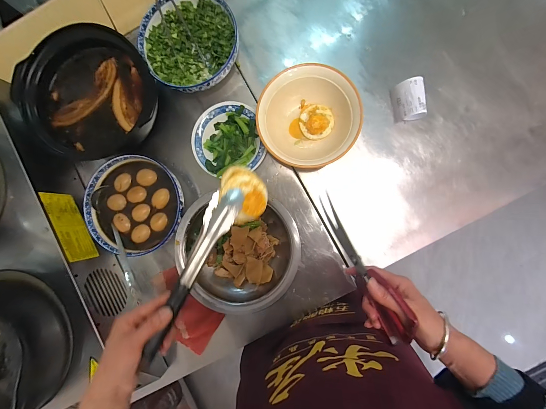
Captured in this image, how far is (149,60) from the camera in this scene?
0.55 m

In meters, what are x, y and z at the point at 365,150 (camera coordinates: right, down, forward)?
(0.213, -0.124, 0.560)

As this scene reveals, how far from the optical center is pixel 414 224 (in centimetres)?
54.6

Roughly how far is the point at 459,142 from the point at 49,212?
0.88 m

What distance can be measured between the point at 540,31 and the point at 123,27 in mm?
943

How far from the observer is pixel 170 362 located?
1.948 feet

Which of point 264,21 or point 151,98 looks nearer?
point 151,98

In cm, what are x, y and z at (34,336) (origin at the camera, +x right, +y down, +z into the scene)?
(-38.9, 21.6, 39.6)

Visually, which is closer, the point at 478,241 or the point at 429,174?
the point at 429,174

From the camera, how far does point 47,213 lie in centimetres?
48.1

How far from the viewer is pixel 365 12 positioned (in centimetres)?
57.0

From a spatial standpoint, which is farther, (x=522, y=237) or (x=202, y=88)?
(x=522, y=237)

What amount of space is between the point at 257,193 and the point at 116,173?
0.36 metres

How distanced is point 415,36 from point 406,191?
34.9cm

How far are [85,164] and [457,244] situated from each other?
5.048 ft

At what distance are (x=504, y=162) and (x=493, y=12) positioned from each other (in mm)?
336

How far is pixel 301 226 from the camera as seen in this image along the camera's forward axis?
1.849ft

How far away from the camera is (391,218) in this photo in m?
0.56

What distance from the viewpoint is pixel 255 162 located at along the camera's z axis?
532 millimetres

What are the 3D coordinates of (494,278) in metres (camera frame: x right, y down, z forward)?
(1.115, 0.375, 1.217)

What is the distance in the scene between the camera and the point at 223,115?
54.5 cm
